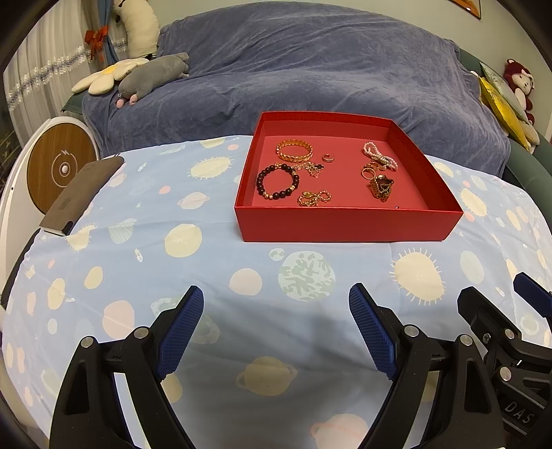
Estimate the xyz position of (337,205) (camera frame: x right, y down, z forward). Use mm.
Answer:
(72, -32, 247)

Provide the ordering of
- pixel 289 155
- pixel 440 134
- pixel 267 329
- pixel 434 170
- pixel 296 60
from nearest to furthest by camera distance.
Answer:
pixel 267 329 → pixel 434 170 → pixel 289 155 → pixel 440 134 → pixel 296 60

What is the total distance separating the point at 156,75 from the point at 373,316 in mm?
1237

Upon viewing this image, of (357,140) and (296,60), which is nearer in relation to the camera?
(357,140)

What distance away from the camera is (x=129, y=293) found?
0.585 ft

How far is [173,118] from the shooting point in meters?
0.715

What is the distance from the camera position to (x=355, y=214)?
7.01 inches

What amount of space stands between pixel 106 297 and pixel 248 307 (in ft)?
0.544

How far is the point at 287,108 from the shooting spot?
2.209 feet

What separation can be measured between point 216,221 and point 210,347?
0.135 meters

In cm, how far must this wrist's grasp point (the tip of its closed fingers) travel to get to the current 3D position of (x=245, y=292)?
6.2

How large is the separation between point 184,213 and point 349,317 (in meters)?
0.215

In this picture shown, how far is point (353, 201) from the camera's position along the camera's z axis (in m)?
0.250

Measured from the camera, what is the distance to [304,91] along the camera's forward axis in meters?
0.641

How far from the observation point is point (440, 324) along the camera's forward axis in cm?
14.6

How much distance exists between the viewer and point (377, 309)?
0.081 m

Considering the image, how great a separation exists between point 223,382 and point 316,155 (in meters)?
0.317

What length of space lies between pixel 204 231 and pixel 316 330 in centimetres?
15.5

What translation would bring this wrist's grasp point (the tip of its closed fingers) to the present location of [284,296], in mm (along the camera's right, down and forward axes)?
(6, 21, 49)

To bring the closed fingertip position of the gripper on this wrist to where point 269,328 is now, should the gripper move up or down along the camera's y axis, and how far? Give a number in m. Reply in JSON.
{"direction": "down", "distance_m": 0.043}

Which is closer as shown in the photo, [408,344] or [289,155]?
[408,344]

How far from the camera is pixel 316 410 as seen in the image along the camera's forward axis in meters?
0.116

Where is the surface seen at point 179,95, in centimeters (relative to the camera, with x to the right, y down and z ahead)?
(-40.4, -56.6, 68.4)

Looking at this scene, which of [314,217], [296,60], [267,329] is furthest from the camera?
[296,60]

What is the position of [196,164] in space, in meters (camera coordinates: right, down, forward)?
(-0.130, -0.110, 0.316)

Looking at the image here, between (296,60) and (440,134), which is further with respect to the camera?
(296,60)

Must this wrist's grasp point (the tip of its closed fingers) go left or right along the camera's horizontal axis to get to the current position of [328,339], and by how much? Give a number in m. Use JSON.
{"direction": "right", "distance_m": 0.041}
